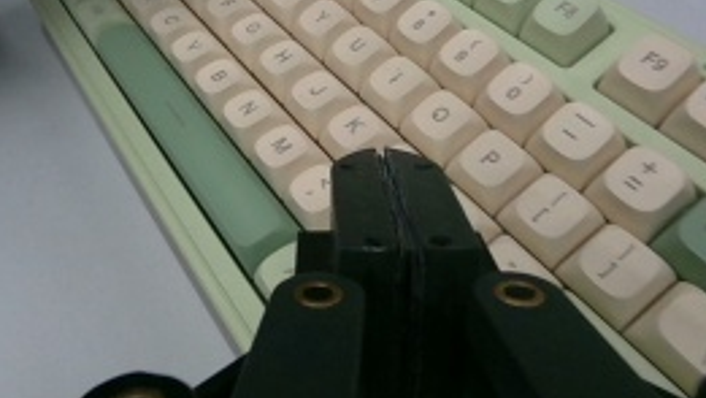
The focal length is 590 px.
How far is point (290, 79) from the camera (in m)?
0.180
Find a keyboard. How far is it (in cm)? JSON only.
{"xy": [285, 36], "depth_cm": 19.1}
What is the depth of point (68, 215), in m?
0.204
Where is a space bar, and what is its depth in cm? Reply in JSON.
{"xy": [252, 220], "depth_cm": 15.5}
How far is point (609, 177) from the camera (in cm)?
13.5
